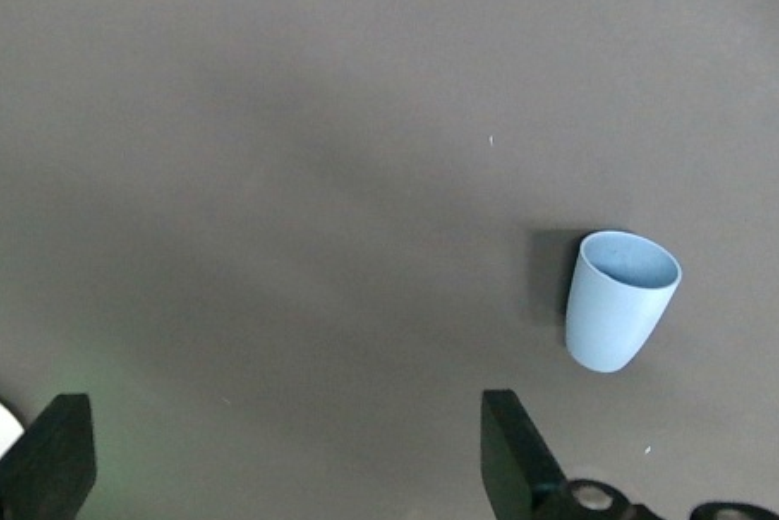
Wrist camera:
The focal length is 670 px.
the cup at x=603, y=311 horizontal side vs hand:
right
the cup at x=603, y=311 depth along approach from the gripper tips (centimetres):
36.5
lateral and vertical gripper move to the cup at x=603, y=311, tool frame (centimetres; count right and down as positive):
(22.8, 7.4)
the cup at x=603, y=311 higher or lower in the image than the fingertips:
higher
